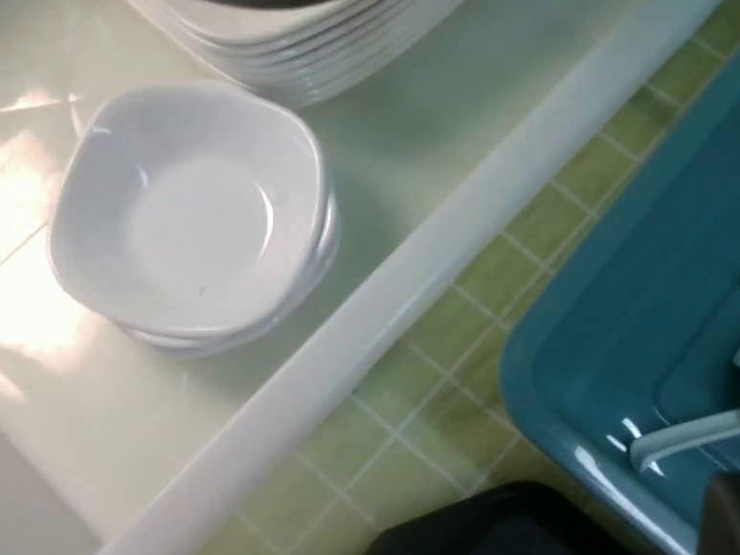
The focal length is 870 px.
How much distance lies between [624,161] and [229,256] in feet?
0.685

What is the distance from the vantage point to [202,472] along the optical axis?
295 mm

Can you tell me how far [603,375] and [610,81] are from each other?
0.515 ft

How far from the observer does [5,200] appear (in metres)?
0.496

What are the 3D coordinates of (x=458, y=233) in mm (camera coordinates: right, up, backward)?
(31, 16, -307)

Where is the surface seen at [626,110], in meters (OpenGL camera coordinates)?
(0.136, 0.089, -0.454)

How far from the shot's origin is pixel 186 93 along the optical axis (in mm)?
444

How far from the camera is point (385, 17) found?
43.3 centimetres

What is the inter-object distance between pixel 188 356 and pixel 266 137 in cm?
11.8

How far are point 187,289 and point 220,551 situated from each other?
0.127m

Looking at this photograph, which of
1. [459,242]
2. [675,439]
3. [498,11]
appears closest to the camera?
[459,242]

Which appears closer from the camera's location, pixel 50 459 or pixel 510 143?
pixel 510 143

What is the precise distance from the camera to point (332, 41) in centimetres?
42.8

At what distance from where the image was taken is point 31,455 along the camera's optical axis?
0.451m

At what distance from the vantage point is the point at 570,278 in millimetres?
347

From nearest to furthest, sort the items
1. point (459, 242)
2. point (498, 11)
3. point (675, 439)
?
point (459, 242)
point (675, 439)
point (498, 11)

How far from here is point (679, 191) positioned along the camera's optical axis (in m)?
0.383

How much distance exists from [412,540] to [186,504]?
138 millimetres

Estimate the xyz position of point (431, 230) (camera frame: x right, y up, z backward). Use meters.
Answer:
(0.022, 0.017, -0.309)

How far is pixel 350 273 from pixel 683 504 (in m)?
0.199

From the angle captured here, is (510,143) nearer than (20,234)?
Yes

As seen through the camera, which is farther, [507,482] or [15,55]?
[15,55]

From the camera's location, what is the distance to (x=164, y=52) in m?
0.509
